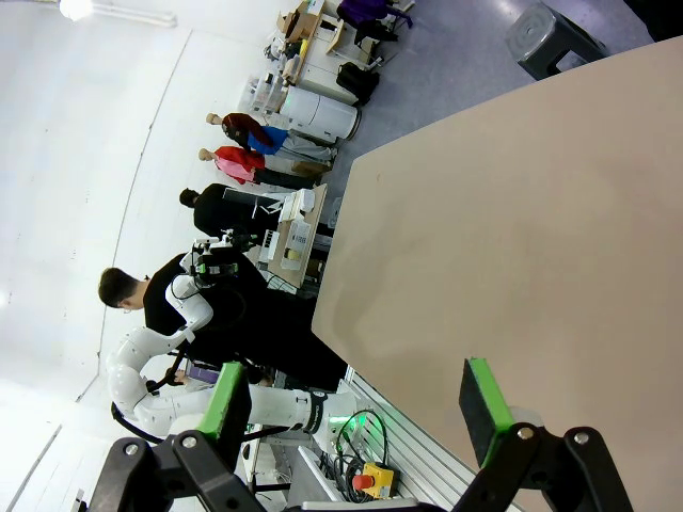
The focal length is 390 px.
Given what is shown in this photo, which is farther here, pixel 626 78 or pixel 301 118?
pixel 301 118

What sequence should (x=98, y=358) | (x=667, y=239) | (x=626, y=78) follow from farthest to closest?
(x=98, y=358) → (x=626, y=78) → (x=667, y=239)

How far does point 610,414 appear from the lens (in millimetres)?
317

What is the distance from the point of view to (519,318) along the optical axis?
484 mm

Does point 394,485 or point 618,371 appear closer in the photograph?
point 618,371

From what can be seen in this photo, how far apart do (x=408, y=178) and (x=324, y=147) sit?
163.21 inches

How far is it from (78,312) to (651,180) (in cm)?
580.1

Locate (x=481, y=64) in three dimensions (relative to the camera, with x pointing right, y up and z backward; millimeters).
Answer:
(901, 1281, -2179)

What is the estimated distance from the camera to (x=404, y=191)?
34.86 inches

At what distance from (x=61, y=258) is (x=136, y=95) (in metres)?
2.496

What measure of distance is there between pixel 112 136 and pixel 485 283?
5.488 metres

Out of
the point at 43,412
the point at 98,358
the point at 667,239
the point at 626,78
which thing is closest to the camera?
the point at 667,239

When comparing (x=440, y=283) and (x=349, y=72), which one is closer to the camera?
(x=440, y=283)

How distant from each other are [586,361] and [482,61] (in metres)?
2.384

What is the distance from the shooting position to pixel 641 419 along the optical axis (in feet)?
0.918

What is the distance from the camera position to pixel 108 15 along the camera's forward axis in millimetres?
4131

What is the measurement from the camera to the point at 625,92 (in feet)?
1.210

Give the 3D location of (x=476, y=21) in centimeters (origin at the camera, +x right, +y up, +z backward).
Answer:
(96.6, 173.7, -231.0)

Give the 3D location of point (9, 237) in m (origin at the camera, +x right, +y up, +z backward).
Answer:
(-4.643, 0.341, -3.930)

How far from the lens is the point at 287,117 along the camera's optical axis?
4235mm

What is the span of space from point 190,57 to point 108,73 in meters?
1.248

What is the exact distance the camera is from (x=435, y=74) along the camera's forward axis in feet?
9.040

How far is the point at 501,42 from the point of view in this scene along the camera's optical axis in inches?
79.41
